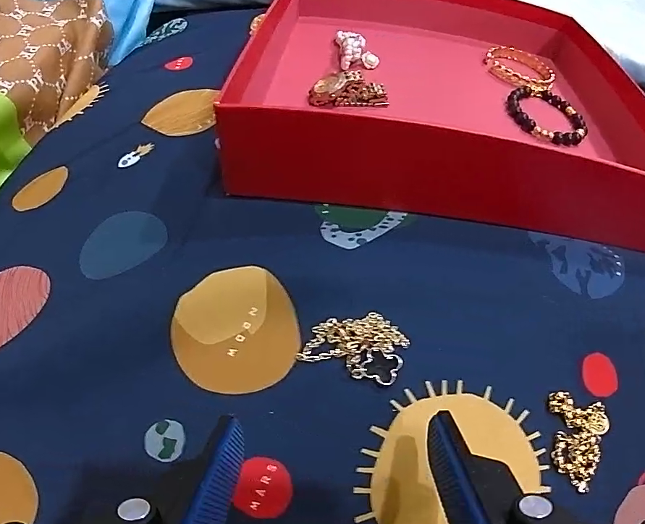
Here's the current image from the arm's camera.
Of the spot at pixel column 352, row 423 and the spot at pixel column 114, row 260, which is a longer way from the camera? The spot at pixel column 114, row 260
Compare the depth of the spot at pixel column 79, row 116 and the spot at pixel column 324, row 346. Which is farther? The spot at pixel column 79, row 116
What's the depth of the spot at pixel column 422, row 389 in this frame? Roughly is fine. 0.15 m
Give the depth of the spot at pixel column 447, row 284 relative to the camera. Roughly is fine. 0.17 m
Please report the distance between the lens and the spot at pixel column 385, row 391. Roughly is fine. 0.15 m
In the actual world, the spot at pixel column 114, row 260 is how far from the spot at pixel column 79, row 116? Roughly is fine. 0.14 m
